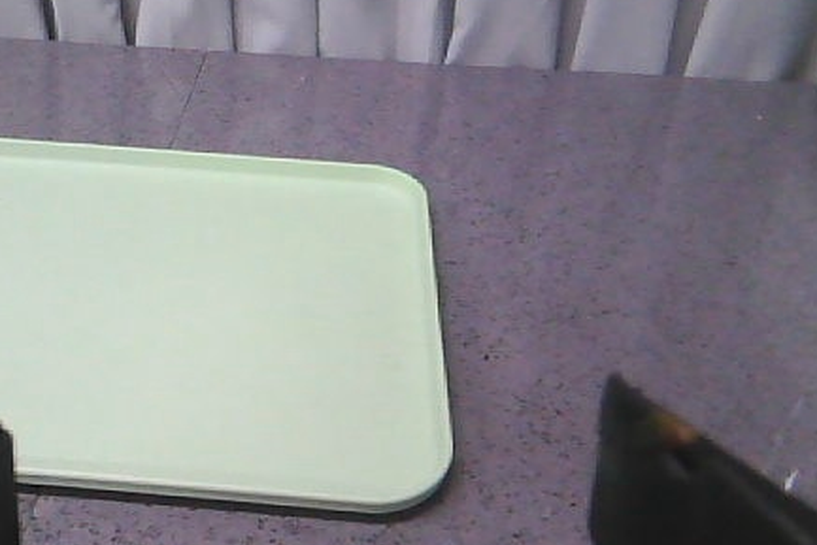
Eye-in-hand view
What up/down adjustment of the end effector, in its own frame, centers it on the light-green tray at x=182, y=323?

134 mm down.

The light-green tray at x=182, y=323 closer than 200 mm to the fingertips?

No.

